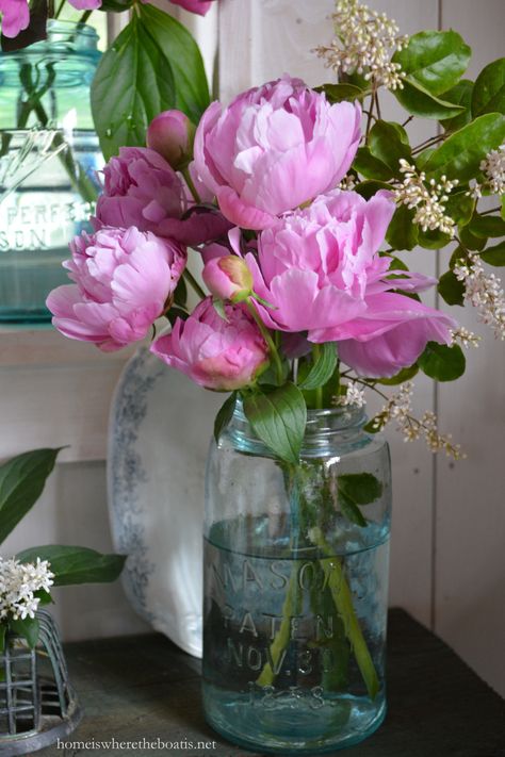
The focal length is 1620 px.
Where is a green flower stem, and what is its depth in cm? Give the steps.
Position in the image: (346, 612)
Opposite edges: (316, 529), (374, 697)
Size in pixels = sqrt((374 - 316)**2 + (697 - 529)**2) = 178 px
Actual size ~ 9.8 cm
Distance = focal length * actual size / size in pixels = 1620 * 9.8 / 178 = 89.2 cm
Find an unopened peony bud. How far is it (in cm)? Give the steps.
Position in the image: (172, 137)
Opposite edges: (163, 111), (182, 167)
Size in pixels = sqrt((182 - 163)**2 + (167 - 111)**2) = 59 px
Actual size ~ 3.1 cm
Distance = focal length * actual size / size in pixels = 1620 * 3.1 / 59 = 85.1 cm
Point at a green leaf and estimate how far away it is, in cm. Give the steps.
Position in the image: (146, 79)
Opposite edges: (102, 150), (181, 25)
Size in pixels = sqrt((181 - 102)**2 + (150 - 25)**2) = 148 px
Actual size ~ 8.7 cm
Distance = focal length * actual size / size in pixels = 1620 * 8.7 / 148 = 95.2 cm
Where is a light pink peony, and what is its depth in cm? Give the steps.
Position in the image: (344, 283)
Opposite edges: (278, 221), (419, 354)
Size in pixels = sqrt((419 - 278)**2 + (354 - 221)**2) = 194 px
Actual size ~ 9.1 cm
Distance = focal length * actual size / size in pixels = 1620 * 9.1 / 194 = 76.0 cm
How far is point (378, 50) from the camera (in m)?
0.80
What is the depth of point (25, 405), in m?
1.03
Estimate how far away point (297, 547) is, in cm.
88.4
